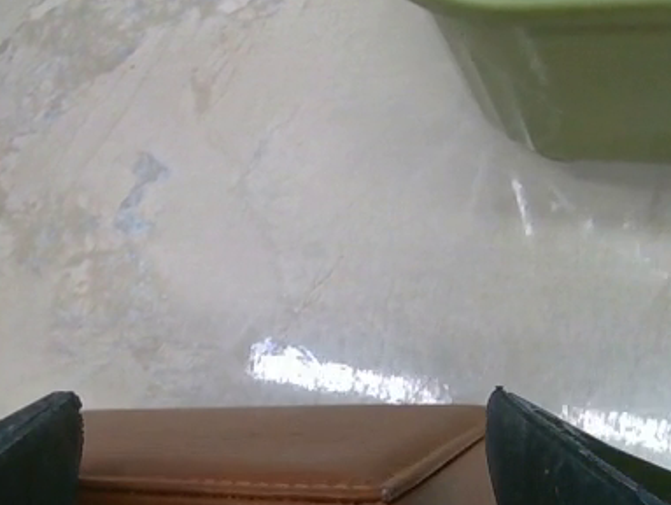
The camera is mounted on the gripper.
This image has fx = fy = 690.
Query: Tell me the distance between pixel (547,488) and pixel (610,332). Report lengths in inches. Round it. Digits only.
Result: 9
Query: between pixel (547,488) and pixel (284,2) which is further from camera
Result: pixel (284,2)
Query: Could you estimate how far pixel (339,165) is from the camera? Report lengths in inches. Round it. Digits only.
Result: 16
Query: Straight-line distance, pixel (317,125) to pixel (284,2)? Report lengths in inches. Round it. Digits only.
Result: 4
Query: Which of these two is further from the camera: pixel (317,125), pixel (610,332)?
Result: pixel (317,125)
Query: Please compare pixel (573,41) and pixel (232,384) and say which is nearer to the camera.
Result: pixel (573,41)
Query: Kindly provide the distance between pixel (573,41) and pixel (232,384). Report lengths in inches. Round it. Digits only.
Result: 10
